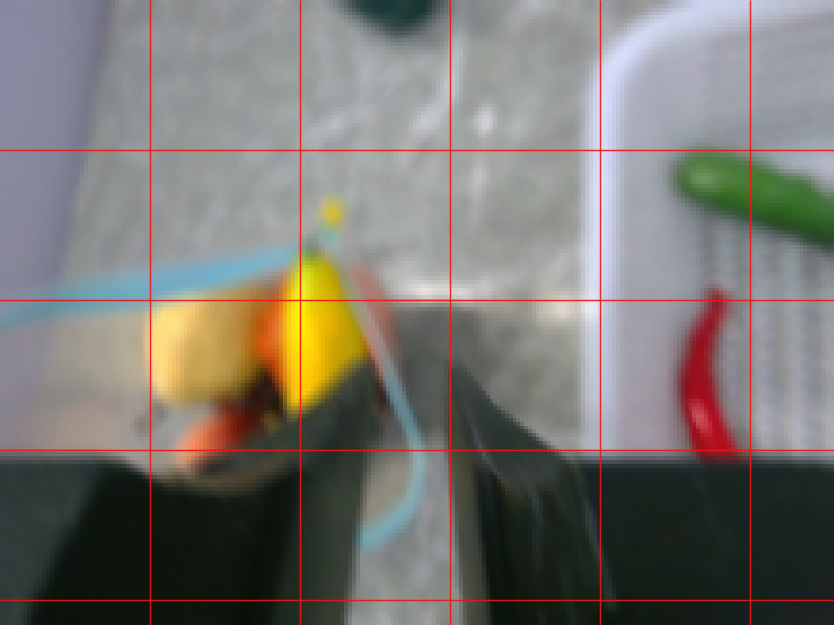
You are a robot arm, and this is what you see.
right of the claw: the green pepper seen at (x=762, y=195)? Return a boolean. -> true
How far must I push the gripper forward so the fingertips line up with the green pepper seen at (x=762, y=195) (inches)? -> 5
